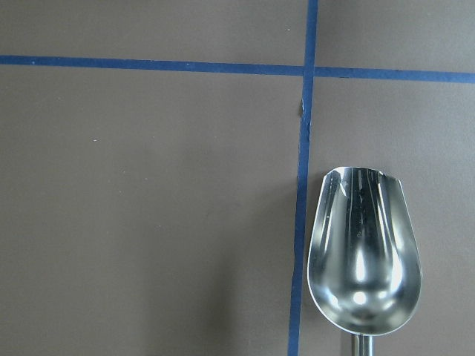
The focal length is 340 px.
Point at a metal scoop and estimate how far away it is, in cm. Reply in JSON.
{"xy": [364, 253], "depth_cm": 31.8}
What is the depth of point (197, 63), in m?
0.35
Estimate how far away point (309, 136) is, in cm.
34.3
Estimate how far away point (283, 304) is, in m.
0.34
